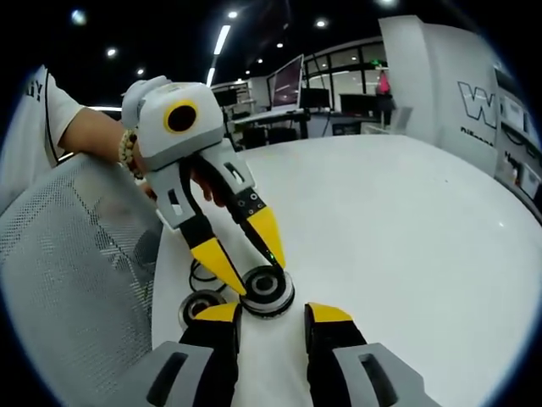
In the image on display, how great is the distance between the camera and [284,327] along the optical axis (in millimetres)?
117

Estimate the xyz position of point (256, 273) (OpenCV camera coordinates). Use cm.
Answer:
(-1.4, 4.7, 13.9)

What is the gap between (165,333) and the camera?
11.0 cm

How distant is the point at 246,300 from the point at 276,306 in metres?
0.023

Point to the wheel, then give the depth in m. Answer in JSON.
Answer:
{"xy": [268, 291], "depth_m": 0.124}

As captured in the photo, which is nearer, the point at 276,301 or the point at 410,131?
the point at 276,301

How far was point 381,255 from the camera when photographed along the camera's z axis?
161 millimetres

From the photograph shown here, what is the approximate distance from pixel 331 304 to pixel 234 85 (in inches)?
233.33

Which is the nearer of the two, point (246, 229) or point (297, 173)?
point (246, 229)

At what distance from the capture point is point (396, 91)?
1.382m

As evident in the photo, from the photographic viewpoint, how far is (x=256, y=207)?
0.139 meters

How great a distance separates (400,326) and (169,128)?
0.781 ft

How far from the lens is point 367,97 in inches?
83.90

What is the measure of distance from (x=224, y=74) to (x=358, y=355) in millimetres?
5847

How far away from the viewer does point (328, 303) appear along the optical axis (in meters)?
0.129

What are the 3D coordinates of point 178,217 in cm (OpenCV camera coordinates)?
(-7.3, 0.2, 12.5)

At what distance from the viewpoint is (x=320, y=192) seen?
11.02 inches

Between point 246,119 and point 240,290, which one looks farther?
point 246,119
